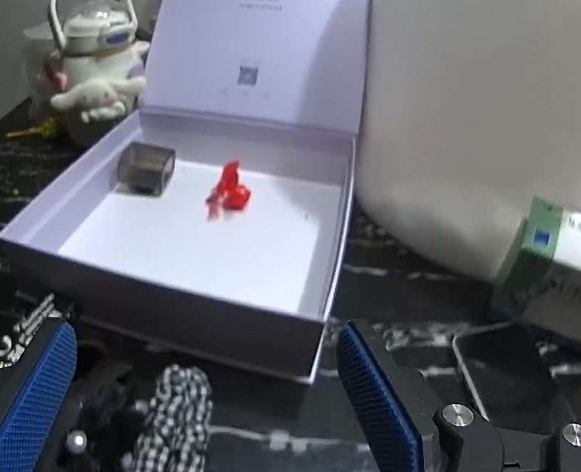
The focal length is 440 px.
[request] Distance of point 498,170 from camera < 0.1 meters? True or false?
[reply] false
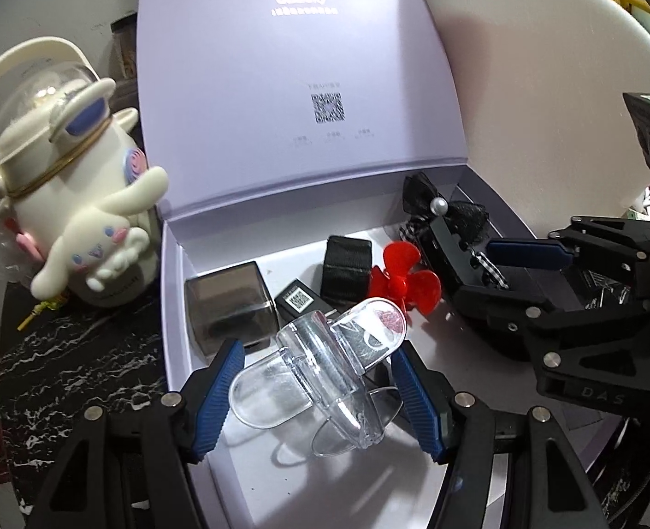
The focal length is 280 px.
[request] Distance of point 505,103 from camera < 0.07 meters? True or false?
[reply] false
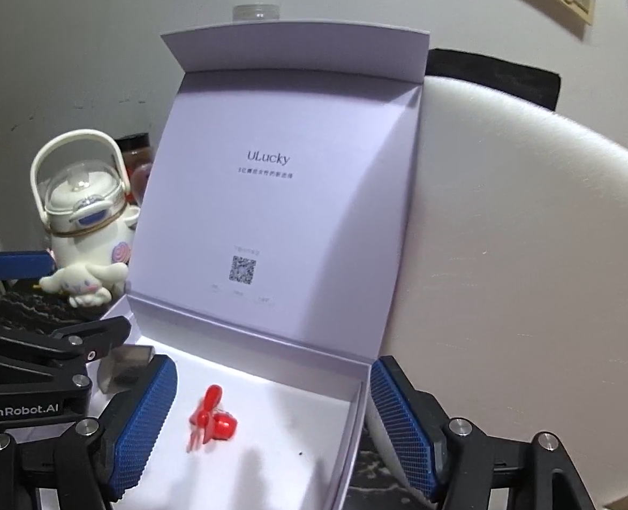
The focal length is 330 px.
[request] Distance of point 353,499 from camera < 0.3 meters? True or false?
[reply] true
